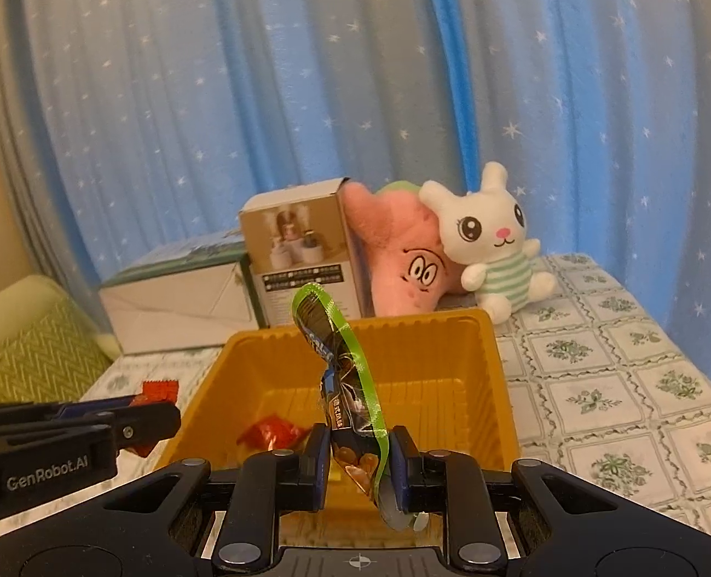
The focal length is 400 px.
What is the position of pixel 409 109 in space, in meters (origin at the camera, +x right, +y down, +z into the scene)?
(0.085, -0.292, 0.614)

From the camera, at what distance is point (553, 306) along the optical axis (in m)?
0.50

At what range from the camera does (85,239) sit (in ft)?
3.76

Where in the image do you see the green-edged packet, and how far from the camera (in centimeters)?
(347, 397), 14.5 centimeters

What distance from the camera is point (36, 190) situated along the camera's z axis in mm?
1083

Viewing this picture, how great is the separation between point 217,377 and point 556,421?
322 mm

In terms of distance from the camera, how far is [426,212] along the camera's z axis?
51.7 centimetres

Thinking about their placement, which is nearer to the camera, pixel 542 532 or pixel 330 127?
pixel 542 532

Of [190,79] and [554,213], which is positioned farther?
[190,79]

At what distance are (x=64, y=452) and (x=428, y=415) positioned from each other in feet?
1.05

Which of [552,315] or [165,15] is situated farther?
[165,15]

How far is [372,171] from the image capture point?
0.76 meters

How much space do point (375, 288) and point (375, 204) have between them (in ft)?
0.35

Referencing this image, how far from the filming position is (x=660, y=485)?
0.23m

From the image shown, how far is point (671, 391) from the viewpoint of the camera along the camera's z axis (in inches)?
12.05

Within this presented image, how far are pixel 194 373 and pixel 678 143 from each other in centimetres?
87.7

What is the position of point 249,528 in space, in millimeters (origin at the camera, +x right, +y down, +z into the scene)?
(-18, 40, 59)

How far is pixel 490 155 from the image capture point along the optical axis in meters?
0.62
